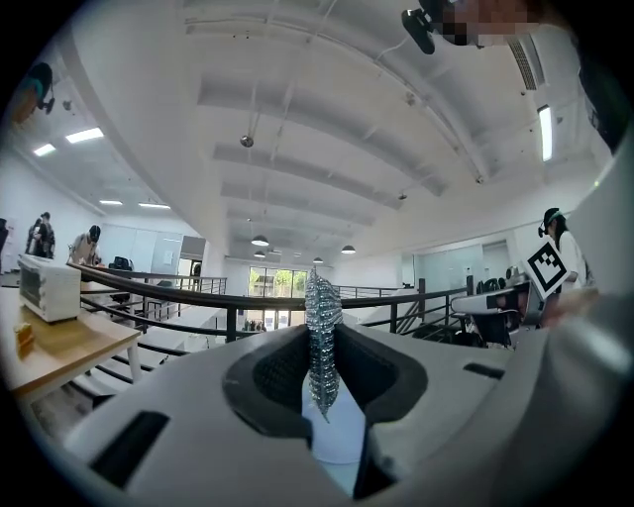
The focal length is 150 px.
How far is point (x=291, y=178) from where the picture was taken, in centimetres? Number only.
371.9
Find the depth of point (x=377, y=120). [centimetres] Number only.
202.0
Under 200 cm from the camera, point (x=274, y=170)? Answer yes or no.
No
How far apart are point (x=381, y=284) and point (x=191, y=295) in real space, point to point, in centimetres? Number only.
585.1
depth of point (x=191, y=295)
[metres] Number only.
0.726
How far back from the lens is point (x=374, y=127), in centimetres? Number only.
216.0
